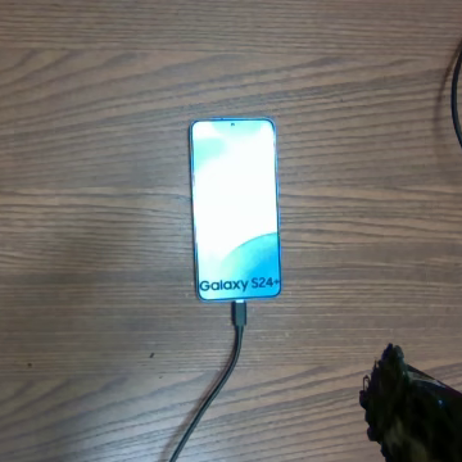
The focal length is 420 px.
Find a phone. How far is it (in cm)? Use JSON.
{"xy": [234, 158], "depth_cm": 36.3}
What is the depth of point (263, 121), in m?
0.364
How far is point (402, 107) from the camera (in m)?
0.386
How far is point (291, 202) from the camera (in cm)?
37.6
